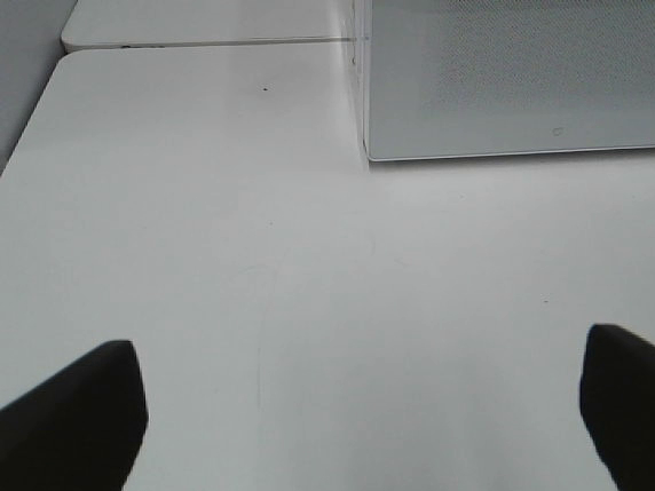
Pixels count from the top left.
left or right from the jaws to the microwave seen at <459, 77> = right
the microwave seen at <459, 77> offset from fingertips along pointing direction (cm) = 38.6
